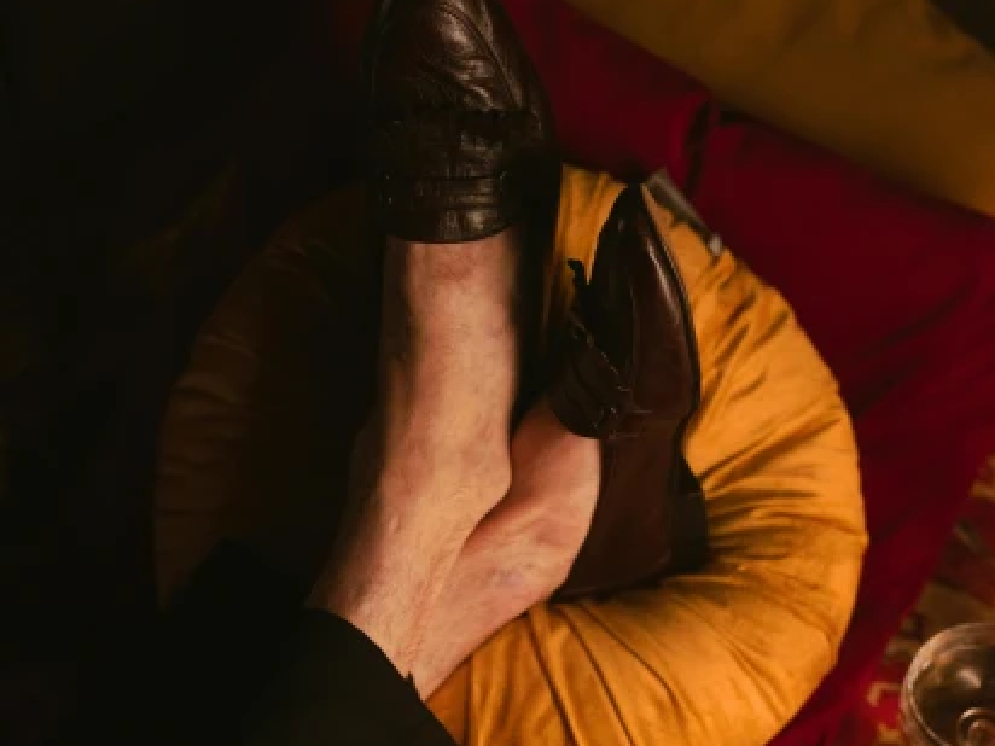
I need to know: is point <177, 162> nearer the camera than point <508, 735> is? (yes/no)
No.
Find the depth of the red pillow seen at <858, 307>. (in m)
The distance from the camera to the red pillow seen at <858, 307> is 1.55 meters.
Guess how far the yellow round cushion seen at <559, 662> is from the lens. (in m)
The distance between the lens and the yellow round cushion seen at <559, 662> is 1.38 meters.
What distance separates point <310, 269> from the camera? (in m)
The distance from the camera to point <310, 269> comes out to 1.47 meters.
what depth is point <885, 544> at
(in m)
Point <885, 544> is at a depth of 1.54 meters.
